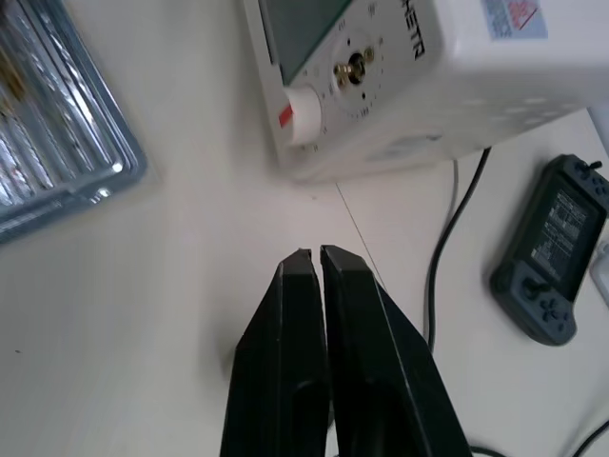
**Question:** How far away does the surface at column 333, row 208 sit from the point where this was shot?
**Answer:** Approx. 0.288 m.

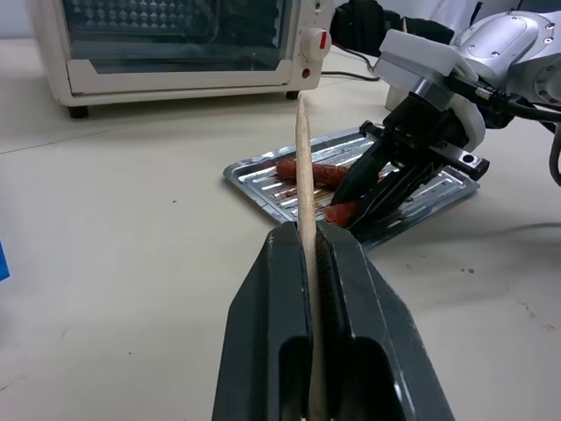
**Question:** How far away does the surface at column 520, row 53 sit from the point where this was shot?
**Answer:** Approx. 0.233 m.

